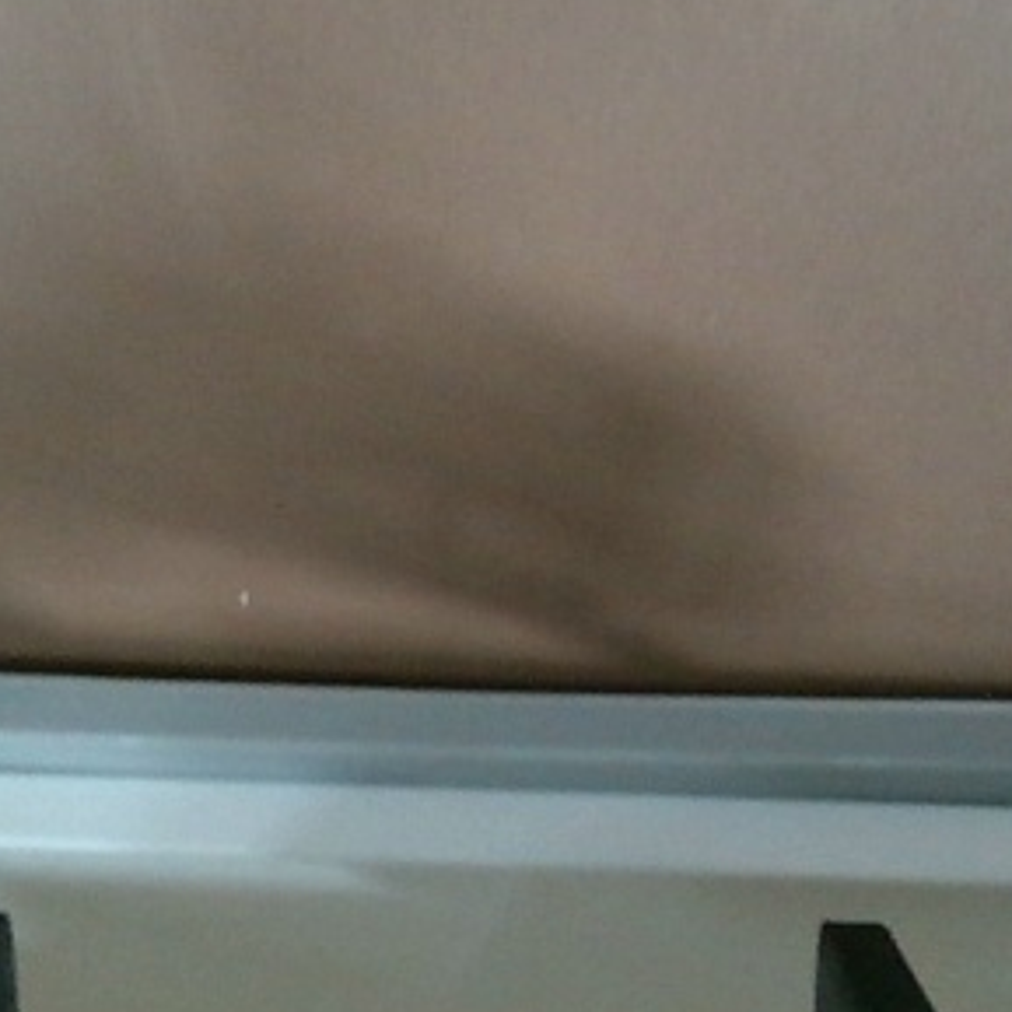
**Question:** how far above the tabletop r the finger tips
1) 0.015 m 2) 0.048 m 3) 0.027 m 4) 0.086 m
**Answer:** 2

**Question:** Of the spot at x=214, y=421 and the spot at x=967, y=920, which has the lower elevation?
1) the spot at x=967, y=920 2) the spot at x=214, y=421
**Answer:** 2

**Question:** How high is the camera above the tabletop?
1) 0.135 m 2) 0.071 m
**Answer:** 1

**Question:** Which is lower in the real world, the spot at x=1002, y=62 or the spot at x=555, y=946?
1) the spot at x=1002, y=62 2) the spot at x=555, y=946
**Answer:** 1

